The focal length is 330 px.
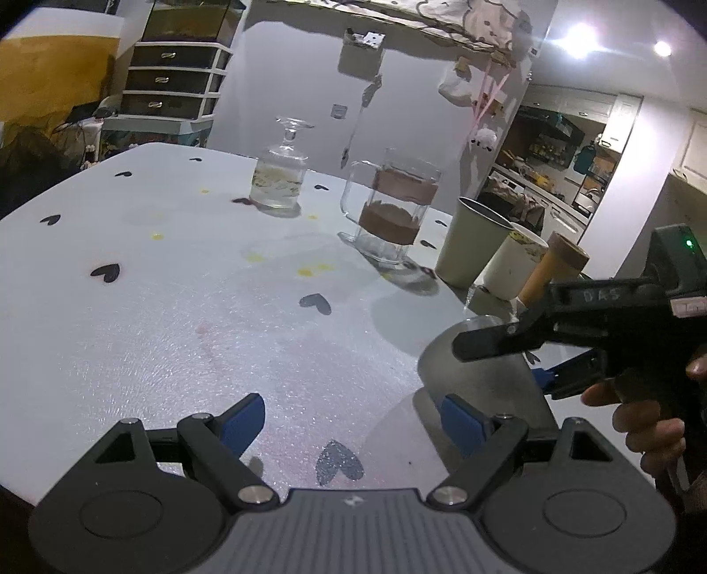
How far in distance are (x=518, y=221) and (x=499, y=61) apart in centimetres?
78.1

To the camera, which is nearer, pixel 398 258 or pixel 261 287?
pixel 261 287

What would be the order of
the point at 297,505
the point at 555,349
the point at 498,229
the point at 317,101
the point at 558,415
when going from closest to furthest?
the point at 297,505 → the point at 558,415 → the point at 498,229 → the point at 555,349 → the point at 317,101

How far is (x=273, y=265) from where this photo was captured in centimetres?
31.0

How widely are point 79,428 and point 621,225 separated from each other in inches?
89.72

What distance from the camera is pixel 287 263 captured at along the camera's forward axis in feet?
1.055

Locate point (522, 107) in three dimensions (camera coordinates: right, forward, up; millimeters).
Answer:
(1762, 2555, 2240)

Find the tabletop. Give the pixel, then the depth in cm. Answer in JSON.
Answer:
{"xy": [177, 318], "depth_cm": 21.5}

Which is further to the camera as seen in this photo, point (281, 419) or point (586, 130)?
point (586, 130)

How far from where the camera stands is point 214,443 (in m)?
0.080

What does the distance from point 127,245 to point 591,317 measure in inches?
14.42

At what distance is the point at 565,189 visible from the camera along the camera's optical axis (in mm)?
2410

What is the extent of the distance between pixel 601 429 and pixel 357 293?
315 mm

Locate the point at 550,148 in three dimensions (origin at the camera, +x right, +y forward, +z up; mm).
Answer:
(2059, 2632, 1809)

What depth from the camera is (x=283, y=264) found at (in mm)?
317

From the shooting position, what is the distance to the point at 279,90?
0.978m

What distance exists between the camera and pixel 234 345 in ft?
0.708

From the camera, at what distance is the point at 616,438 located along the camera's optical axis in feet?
0.900
